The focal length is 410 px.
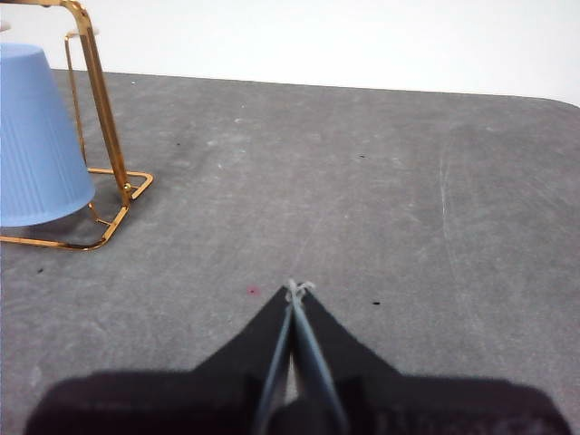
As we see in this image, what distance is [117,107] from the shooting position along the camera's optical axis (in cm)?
58.3

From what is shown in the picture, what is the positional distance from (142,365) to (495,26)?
70.0 cm

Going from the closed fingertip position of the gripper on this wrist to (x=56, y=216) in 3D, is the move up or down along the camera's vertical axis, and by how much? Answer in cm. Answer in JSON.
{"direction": "up", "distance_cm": 2.6}

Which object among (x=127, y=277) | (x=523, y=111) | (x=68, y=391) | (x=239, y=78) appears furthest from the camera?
(x=239, y=78)

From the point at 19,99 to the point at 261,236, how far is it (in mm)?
192

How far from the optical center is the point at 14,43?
26.4 centimetres

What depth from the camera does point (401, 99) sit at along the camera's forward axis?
2.224 ft

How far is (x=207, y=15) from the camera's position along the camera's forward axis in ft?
2.23

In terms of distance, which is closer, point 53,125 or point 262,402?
point 262,402

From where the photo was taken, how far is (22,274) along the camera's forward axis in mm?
297

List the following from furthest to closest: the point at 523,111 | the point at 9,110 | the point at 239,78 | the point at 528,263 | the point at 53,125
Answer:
the point at 239,78, the point at 523,111, the point at 528,263, the point at 53,125, the point at 9,110

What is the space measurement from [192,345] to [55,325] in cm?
9.0

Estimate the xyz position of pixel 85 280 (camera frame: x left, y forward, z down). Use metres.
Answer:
(0.152, 0.295, 0.046)

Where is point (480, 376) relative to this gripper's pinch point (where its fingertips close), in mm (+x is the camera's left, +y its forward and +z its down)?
(-109, 111, 70)

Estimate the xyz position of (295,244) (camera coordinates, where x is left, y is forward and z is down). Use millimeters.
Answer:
(1, 342, 24)

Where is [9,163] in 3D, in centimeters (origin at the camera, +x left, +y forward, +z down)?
(18.1, 25.8, -3.3)

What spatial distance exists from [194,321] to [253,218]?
12.4 cm

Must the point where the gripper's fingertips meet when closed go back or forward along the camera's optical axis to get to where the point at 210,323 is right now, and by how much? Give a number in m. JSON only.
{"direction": "forward", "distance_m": 0.135}

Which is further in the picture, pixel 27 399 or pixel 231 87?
pixel 231 87

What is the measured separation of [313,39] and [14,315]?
595 millimetres

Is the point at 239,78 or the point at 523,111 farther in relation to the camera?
the point at 239,78

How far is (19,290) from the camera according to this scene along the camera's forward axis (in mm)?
284

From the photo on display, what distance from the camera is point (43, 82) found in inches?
10.32

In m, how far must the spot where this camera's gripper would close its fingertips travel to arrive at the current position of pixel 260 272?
0.18

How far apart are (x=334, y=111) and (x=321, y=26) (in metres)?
0.17

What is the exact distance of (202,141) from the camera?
503 mm

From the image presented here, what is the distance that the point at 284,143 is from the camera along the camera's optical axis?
20.03 inches
